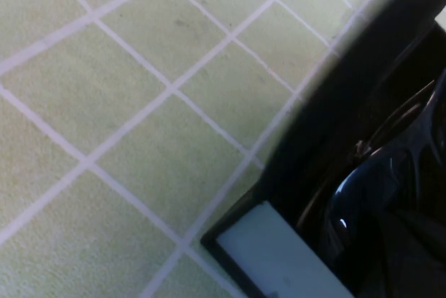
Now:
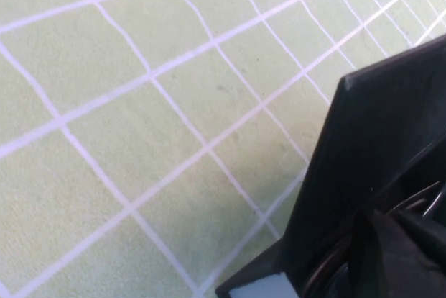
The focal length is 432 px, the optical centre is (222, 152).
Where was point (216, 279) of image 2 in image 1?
[202, 227]
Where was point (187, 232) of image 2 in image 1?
[160, 180]
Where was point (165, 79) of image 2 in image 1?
[111, 19]
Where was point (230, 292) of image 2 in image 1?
[218, 239]
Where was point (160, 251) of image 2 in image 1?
[130, 204]
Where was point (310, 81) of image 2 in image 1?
[283, 6]
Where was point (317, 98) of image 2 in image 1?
[294, 23]
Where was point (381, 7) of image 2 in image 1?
out of view
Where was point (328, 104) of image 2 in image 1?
[308, 27]
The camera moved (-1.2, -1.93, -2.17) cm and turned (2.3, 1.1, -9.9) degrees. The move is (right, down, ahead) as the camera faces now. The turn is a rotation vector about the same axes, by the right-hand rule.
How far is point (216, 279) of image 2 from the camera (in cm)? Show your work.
In image 1: (202, 227)
Lens distortion: small
Corrected for the turn = (202, 227) rotated by (-2.3, -1.1, 9.9) degrees = (179, 240)
Parallax in y = 240 − 279 = -39 px
Pixels from centre = 240 − 152 = 88 px
Depth = (focal length × move down − pixels from centre × move ahead) ÷ parallax = (432 × (-1.93) − 88 × (-2.17)) ÷ (-39) = (-833.76 − (-190.96)) ÷ (-39) = -642.8 ÷ (-39) = 16.5 cm
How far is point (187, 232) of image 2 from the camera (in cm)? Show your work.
In image 1: (160, 180)
Lens distortion: small
Corrected for the turn = (160, 180) rotated by (-2.3, -1.1, 9.9) degrees = (146, 186)
Parallax in y = 186 − 232 = -46 px
Pixels from centre = 186 − 152 = 34 px
Depth = (focal length × move down − pixels from centre × move ahead) ÷ parallax = (432 × (-1.93) − 34 × (-2.17)) ÷ (-46) = (-833.76 − (-73.78)) ÷ (-46) = -759.98 ÷ (-46) = 16.5 cm
